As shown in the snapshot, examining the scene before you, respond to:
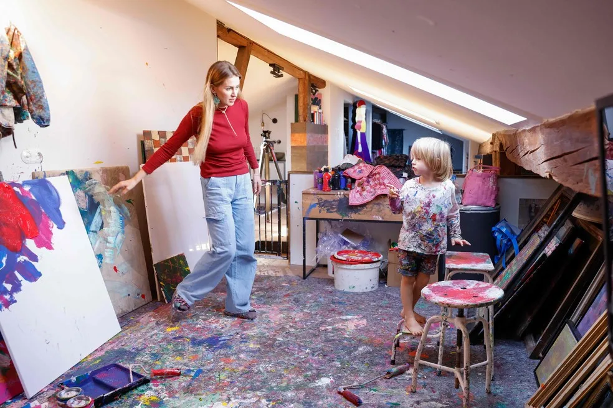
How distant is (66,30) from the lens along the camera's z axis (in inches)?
110

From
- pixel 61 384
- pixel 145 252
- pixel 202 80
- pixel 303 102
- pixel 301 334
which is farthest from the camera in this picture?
pixel 303 102

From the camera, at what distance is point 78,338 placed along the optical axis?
2.44 metres

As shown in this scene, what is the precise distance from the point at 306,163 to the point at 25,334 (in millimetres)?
5209

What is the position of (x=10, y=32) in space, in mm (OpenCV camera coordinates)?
(-1420, -827, 2311)

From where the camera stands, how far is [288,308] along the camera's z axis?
322 cm

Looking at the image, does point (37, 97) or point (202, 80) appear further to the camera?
point (202, 80)

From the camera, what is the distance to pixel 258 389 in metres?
2.15

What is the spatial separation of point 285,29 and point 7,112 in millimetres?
1696

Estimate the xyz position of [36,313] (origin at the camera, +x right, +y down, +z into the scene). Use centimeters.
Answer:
(-123, 50, 219)

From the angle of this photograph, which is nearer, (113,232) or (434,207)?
(434,207)

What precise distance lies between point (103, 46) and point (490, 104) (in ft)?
7.87

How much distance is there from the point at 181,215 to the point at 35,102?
1.43 metres

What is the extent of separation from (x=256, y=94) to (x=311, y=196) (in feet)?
13.9

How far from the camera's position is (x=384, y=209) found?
3615 mm

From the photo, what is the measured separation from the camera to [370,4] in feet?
3.60

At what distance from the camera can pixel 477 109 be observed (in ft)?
8.37

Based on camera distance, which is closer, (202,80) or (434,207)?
(434,207)

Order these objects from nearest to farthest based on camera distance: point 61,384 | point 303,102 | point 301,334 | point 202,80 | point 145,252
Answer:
point 61,384
point 301,334
point 145,252
point 202,80
point 303,102

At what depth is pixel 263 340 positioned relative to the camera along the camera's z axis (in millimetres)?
2697

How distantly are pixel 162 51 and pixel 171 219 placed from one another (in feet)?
4.34

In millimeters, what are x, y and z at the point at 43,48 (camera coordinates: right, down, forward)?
(-1435, -853, 2629)

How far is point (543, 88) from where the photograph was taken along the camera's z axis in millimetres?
1169
